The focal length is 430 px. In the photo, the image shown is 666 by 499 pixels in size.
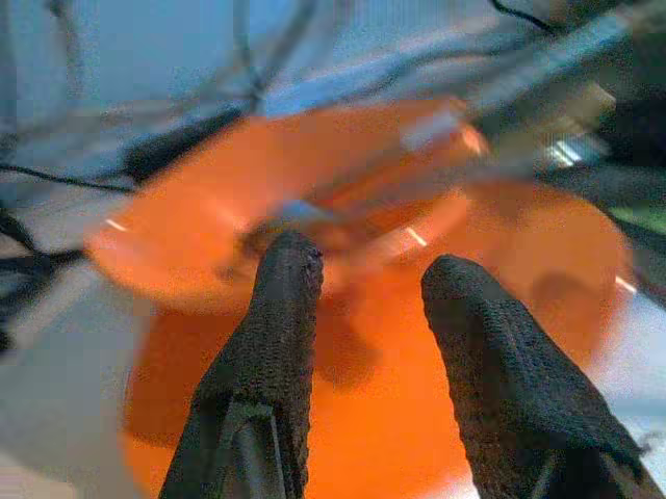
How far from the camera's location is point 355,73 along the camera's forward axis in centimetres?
47.6

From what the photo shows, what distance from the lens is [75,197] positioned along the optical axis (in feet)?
1.289

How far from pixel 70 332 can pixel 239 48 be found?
0.317 meters

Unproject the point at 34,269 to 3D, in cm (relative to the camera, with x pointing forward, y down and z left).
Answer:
(30.6, 0.9, 21.7)

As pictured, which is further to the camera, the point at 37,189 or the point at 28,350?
the point at 37,189

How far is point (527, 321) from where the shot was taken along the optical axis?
70mm

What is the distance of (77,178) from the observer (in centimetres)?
42.3

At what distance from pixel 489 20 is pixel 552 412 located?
0.538 metres

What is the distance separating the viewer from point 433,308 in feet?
0.327

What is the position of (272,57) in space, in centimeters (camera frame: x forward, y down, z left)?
(44.5, -21.1, 6.6)

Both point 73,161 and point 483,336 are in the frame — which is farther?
point 73,161

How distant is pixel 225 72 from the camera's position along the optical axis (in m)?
0.434

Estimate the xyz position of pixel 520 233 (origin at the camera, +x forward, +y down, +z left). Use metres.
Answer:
(0.188, -0.010, -0.083)

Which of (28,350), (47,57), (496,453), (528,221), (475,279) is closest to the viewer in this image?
(496,453)

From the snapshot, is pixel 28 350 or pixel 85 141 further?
pixel 85 141

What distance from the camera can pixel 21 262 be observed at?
0.310 m

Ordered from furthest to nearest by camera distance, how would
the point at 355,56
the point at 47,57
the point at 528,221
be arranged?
the point at 355,56 → the point at 47,57 → the point at 528,221

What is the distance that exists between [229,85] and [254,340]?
1.420 ft

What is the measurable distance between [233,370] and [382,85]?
17.70 inches

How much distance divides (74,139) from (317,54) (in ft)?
0.883

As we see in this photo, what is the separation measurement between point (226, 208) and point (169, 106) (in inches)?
9.57

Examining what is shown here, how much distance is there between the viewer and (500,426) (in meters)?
0.064

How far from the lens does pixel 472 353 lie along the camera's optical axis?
7.5 cm
